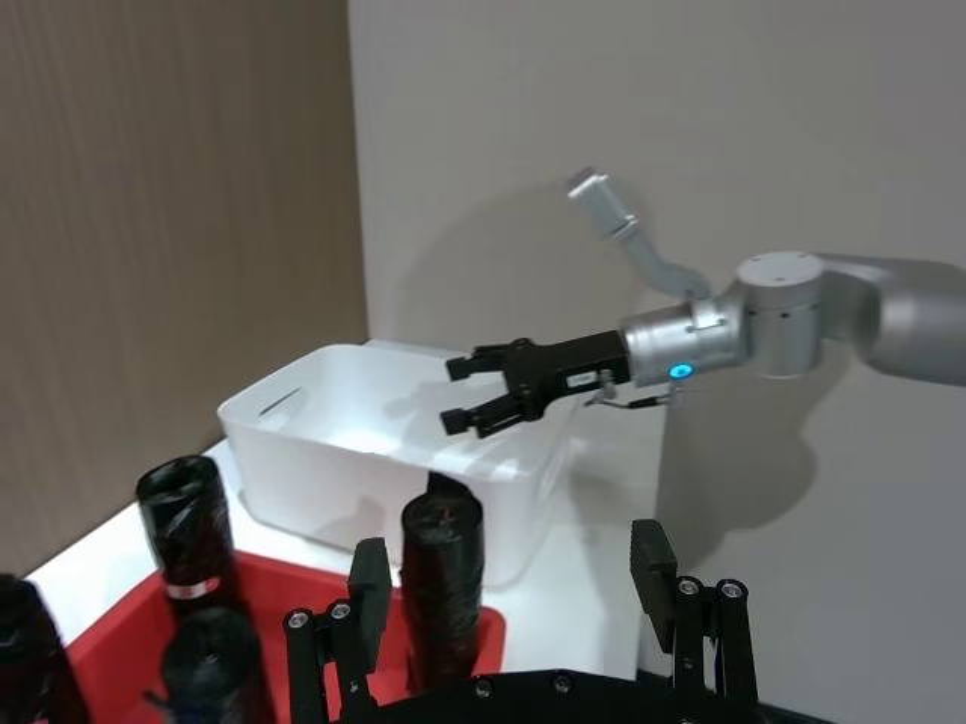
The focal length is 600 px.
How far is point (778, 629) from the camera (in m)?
0.974
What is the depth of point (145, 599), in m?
0.384
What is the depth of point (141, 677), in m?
0.386
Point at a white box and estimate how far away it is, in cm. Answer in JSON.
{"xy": [320, 411], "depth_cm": 67.0}
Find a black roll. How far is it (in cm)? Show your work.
Location: (444, 519)
Endpoints: (402, 581), (480, 581)
Size in the image = 480 - 402 = 78 px
True size ≈ 4.2 cm
Depth = focal length · true size / size in the image = 600 · 4.2 / 78 = 32.3 cm
